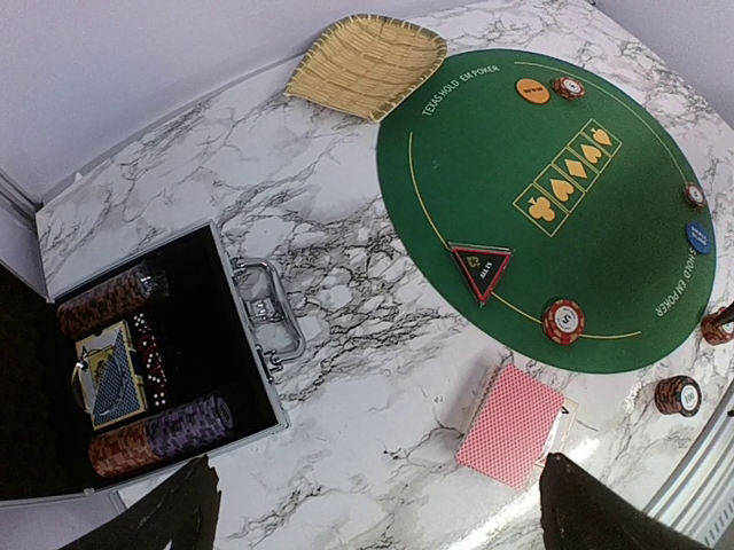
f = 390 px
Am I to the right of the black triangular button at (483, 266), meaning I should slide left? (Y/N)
N.
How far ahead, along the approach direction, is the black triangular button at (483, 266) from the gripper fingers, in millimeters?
275
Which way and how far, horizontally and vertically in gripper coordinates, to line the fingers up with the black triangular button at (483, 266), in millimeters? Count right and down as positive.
(104, 50)
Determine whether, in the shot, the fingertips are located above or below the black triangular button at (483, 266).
Below.
